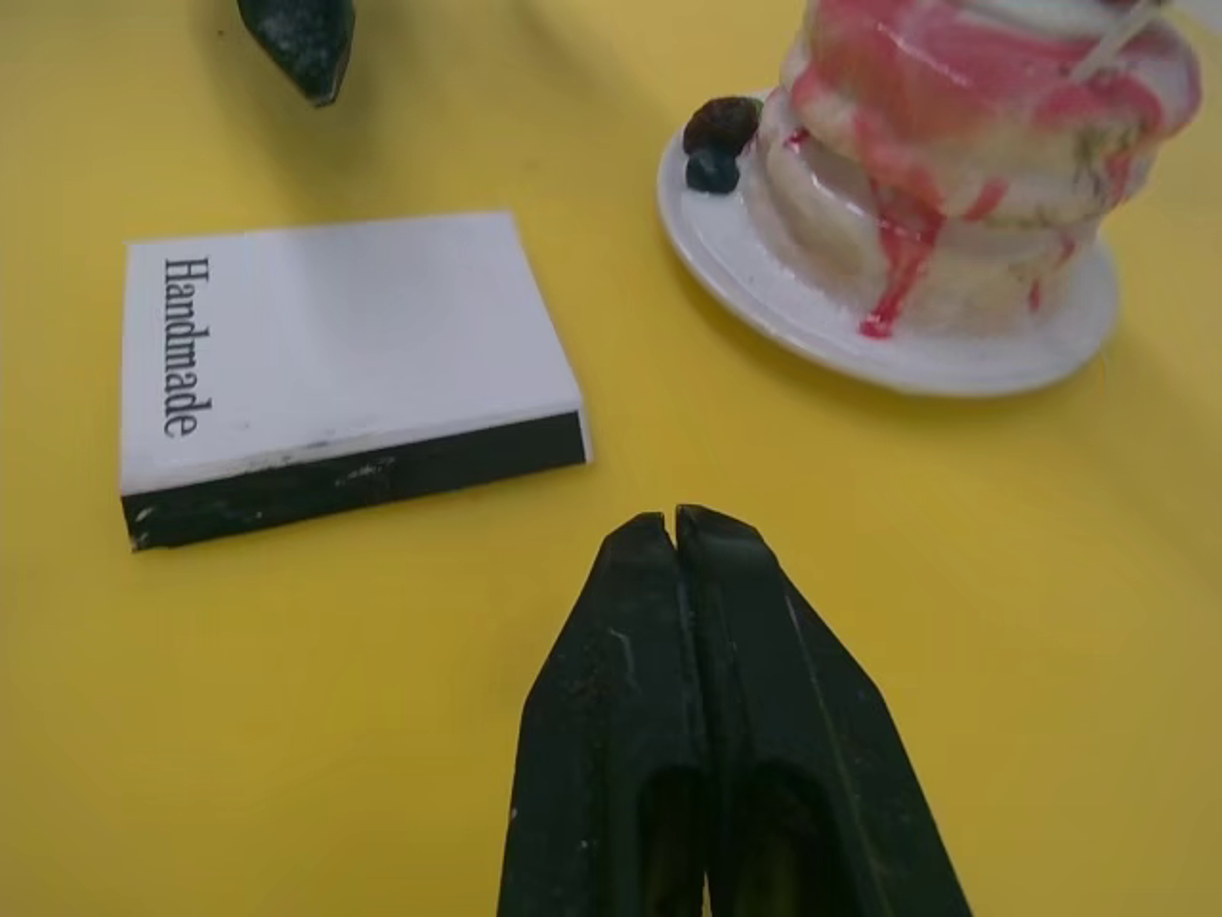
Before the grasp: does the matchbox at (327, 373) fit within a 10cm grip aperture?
yes
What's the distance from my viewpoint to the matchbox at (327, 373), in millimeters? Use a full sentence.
In camera coordinates, the matchbox at (327, 373) has a depth of 138mm.
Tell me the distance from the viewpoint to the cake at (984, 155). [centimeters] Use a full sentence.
From the viewpoint of this photo, the cake at (984, 155) is 14.3cm away.
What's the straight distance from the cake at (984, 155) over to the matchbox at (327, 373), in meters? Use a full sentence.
distance from the cake at (984, 155) to the matchbox at (327, 373) is roughly 0.132m
